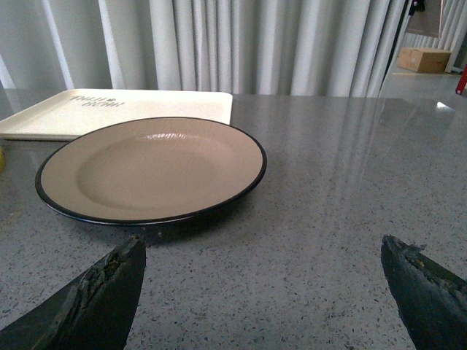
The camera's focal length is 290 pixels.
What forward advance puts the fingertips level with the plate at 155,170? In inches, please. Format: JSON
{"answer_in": 8.6}

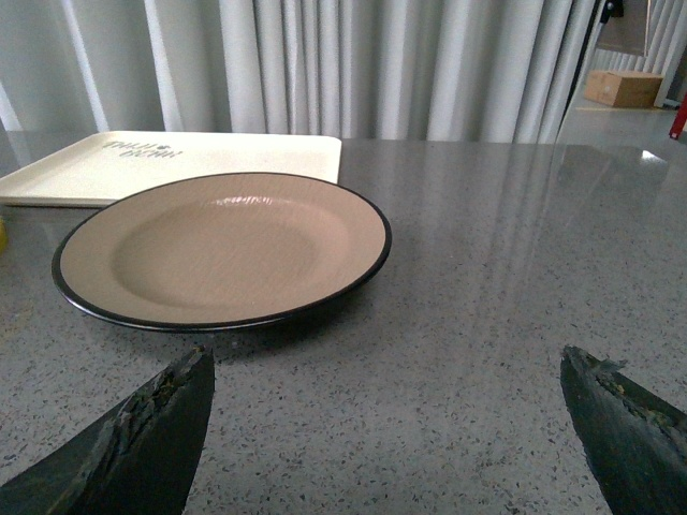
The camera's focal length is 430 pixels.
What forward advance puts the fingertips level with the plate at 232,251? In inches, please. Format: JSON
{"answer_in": 8.6}

